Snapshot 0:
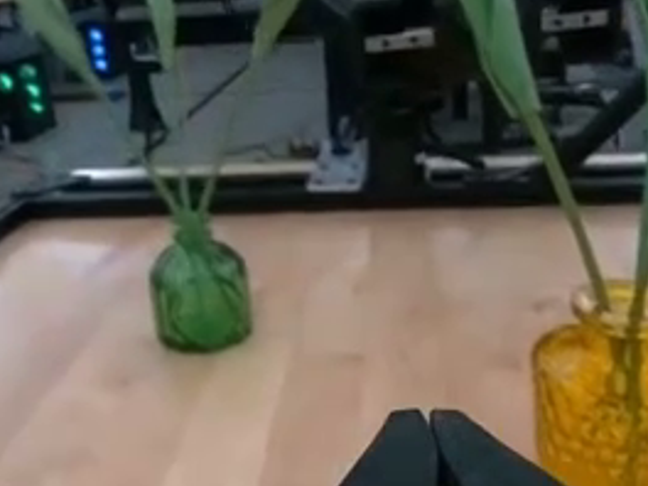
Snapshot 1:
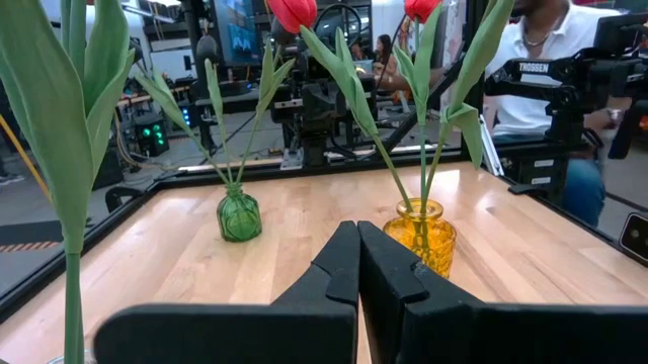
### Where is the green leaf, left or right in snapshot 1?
left

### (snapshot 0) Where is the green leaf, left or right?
left

